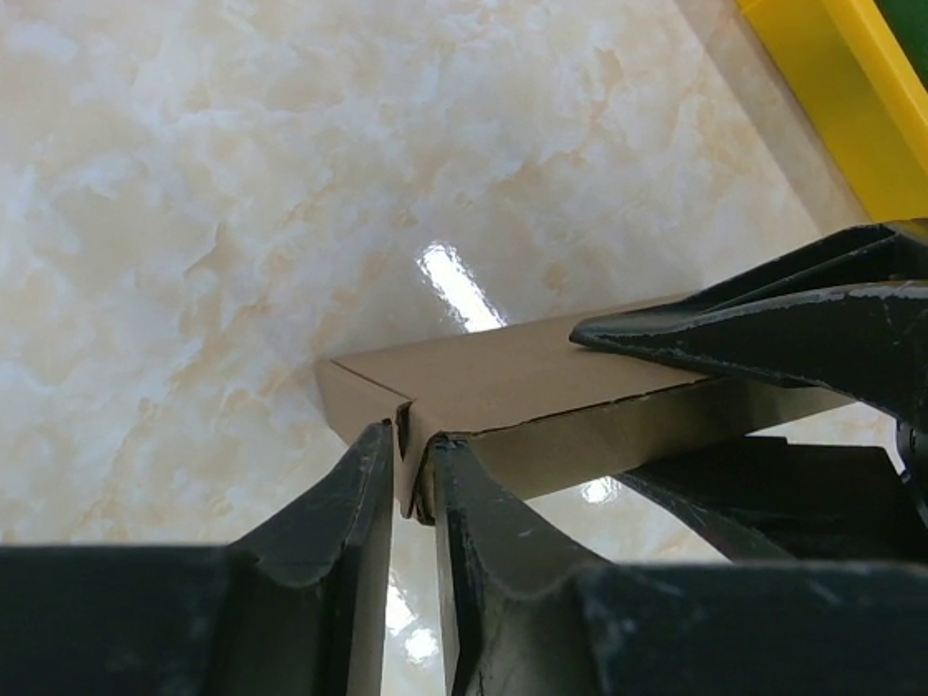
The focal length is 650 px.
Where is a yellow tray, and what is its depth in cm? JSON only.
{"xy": [819, 23], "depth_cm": 30.6}
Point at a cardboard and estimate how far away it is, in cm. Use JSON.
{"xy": [558, 414], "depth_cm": 15.2}
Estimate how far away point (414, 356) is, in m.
0.26
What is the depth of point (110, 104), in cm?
26.4
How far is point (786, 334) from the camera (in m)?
0.12
